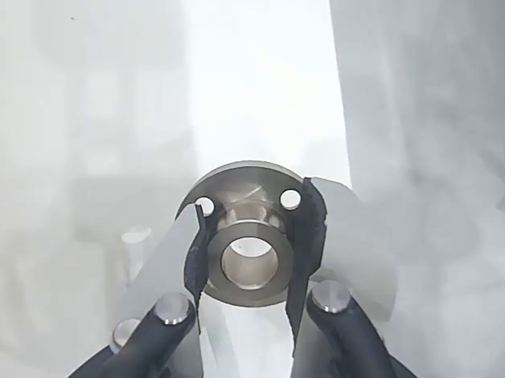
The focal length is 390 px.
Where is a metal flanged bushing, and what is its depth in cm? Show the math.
Location: (250, 200)
Opposite edges: (227, 303), (244, 162)
Size in the image = √((244 - 227)² + (303 - 162)²) = 142 px
Physical size ≈ 5.0 cm
Distance from the camera = focal length · physical size / size in the image = 390 · 5.0 / 142 = 13.7 cm
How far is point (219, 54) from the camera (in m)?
0.184
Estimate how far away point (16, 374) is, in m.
0.232
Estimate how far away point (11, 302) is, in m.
0.224
